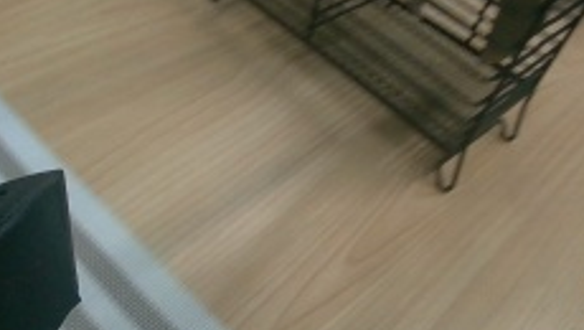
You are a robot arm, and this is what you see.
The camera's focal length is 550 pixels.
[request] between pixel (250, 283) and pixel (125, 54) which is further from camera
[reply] pixel (125, 54)
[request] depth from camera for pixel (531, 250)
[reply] 28.0 centimetres
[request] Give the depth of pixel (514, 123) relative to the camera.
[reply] 33.7 centimetres
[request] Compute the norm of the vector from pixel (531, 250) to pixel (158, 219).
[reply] 18.7 centimetres
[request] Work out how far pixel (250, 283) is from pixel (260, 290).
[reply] 0.6 centimetres
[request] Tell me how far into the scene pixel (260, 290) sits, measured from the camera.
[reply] 24.7 centimetres
